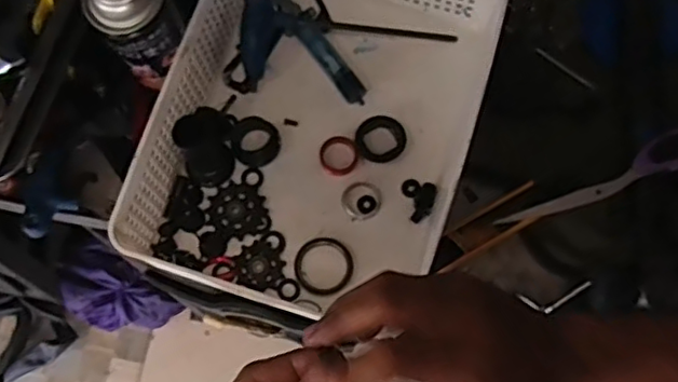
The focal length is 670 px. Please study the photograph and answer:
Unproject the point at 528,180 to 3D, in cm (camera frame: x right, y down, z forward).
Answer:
(17.4, -0.8, 62.6)

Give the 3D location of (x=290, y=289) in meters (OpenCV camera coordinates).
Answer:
(-0.042, 0.086, 0.572)

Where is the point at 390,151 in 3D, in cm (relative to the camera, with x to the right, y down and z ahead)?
(4.5, -3.4, 60.7)

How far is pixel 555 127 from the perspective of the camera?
0.645 meters

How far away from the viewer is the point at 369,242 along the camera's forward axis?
0.582 m

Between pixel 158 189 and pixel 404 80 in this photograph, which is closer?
pixel 158 189

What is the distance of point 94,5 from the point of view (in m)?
0.503

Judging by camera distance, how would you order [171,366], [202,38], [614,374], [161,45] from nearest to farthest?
[614,374], [161,45], [202,38], [171,366]

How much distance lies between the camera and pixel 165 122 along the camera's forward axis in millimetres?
562

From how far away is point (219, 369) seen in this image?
4.857 ft

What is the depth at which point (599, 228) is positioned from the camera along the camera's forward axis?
1.932 ft

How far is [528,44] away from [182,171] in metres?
0.358

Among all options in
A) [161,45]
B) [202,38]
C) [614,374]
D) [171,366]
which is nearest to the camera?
[614,374]

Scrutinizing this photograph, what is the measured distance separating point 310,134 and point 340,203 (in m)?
0.071

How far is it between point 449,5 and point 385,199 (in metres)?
0.189

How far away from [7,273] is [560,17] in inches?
39.38

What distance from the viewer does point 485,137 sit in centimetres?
64.6

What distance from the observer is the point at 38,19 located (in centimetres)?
58.1

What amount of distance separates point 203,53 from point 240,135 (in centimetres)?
7.8

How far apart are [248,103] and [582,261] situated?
0.334 meters

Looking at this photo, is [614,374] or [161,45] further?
[161,45]

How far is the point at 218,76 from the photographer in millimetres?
637

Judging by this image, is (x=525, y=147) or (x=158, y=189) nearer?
(x=158, y=189)
